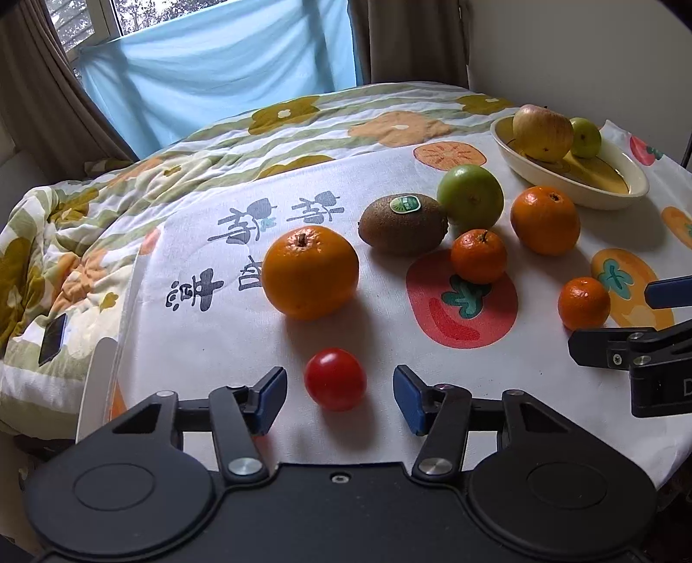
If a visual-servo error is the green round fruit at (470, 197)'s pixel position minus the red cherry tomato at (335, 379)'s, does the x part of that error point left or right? right
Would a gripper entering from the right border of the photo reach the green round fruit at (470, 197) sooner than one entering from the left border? yes
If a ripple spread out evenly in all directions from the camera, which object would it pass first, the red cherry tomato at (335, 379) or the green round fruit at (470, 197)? the red cherry tomato
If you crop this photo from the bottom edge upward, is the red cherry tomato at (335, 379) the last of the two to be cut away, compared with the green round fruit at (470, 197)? no
